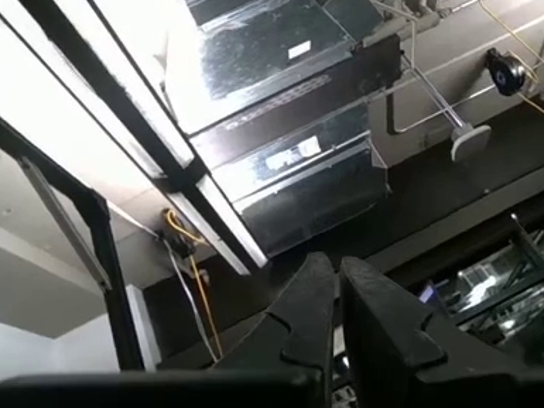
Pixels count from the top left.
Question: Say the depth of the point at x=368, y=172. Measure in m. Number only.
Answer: 3.29

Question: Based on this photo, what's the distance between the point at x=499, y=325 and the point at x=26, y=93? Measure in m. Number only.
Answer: 3.59

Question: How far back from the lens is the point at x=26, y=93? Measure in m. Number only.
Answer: 2.31

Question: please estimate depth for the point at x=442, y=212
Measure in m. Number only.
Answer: 3.59

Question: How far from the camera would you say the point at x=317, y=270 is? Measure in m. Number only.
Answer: 0.09

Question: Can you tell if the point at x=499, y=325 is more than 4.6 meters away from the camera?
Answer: No.

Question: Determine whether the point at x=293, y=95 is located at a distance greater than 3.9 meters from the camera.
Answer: No.

